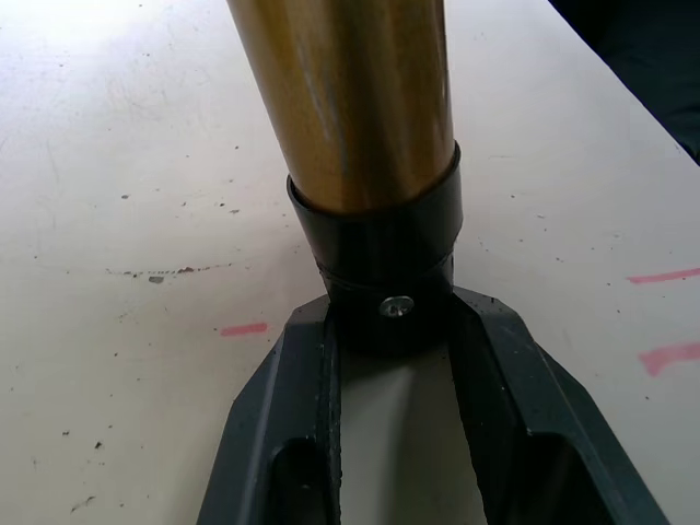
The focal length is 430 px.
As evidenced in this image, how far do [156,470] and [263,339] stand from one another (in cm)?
3.5

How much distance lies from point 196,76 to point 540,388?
0.181 metres

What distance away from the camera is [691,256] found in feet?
0.364

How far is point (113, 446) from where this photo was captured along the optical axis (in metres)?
0.092

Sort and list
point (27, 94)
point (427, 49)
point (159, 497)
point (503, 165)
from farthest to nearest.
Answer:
point (27, 94) → point (503, 165) → point (159, 497) → point (427, 49)

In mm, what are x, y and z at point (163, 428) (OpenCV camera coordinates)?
(-41, 37, 93)

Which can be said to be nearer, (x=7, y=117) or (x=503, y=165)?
(x=503, y=165)

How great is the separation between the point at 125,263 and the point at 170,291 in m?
0.020

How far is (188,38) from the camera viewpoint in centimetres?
20.2

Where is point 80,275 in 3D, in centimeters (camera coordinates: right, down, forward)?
(-7.8, 0.4, 12.2)

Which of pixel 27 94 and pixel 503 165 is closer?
pixel 503 165

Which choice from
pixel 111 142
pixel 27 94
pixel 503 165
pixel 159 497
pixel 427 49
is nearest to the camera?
pixel 427 49

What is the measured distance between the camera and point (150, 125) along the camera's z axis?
0.164 m

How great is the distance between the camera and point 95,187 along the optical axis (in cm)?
14.5

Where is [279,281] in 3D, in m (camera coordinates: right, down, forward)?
(-0.019, 0.006, 0.115)

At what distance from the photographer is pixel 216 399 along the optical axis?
96mm

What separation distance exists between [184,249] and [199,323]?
0.027 metres

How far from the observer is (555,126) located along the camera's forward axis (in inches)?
5.82

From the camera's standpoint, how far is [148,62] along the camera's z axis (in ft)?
0.631

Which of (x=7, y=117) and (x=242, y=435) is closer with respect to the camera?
(x=242, y=435)

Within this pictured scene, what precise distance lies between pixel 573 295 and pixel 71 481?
0.122 m

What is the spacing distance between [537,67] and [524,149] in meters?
0.052

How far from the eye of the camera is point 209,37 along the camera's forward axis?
20.1 centimetres
